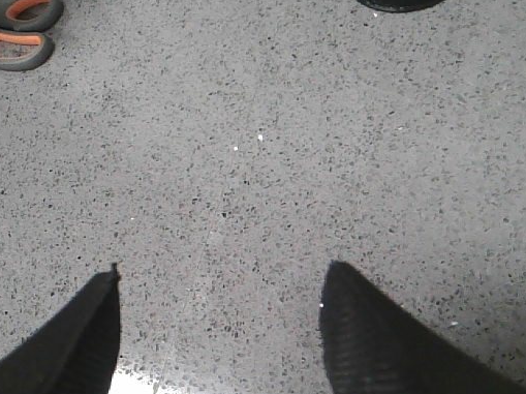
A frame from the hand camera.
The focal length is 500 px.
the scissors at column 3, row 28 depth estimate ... 44 cm
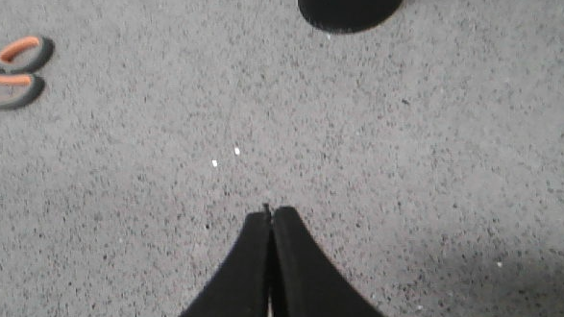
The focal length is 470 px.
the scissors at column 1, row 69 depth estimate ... 44 cm
